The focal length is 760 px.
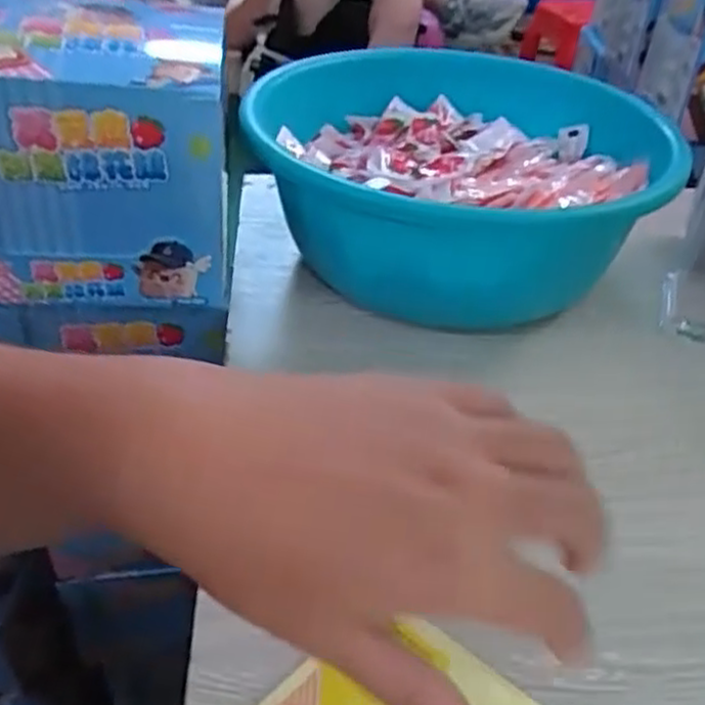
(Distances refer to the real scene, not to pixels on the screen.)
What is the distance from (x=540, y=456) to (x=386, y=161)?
0.990 ft

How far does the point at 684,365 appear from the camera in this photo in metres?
0.446

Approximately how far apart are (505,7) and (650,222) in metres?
1.047

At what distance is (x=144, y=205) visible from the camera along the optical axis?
44.0 cm

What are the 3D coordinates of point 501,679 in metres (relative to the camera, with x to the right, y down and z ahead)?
(0.059, 0.129, 0.289)

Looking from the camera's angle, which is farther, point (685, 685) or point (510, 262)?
point (510, 262)

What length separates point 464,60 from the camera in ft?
1.829

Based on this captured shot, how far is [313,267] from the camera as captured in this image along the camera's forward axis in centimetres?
52.2

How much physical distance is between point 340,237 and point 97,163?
138 mm

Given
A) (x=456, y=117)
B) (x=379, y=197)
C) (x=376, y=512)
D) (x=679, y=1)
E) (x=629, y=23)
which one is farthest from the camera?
(x=629, y=23)

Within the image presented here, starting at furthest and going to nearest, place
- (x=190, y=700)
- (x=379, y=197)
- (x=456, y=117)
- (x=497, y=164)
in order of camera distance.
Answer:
(x=456, y=117) > (x=497, y=164) > (x=379, y=197) > (x=190, y=700)

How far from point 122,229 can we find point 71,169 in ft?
0.133

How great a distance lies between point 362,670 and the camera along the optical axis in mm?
230

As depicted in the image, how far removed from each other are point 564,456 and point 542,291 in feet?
0.693

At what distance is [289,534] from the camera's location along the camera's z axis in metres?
0.214

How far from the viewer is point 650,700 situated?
0.285m

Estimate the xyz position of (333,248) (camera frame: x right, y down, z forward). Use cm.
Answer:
(-1.2, -6.4, 47.6)

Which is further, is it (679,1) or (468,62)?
(679,1)

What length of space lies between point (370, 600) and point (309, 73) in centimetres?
43.5

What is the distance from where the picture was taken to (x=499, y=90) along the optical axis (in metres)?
0.566

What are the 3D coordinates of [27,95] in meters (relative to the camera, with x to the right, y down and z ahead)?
(-0.166, -0.130, 0.407)

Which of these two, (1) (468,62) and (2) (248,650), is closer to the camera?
(2) (248,650)

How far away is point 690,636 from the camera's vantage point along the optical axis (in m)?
0.307
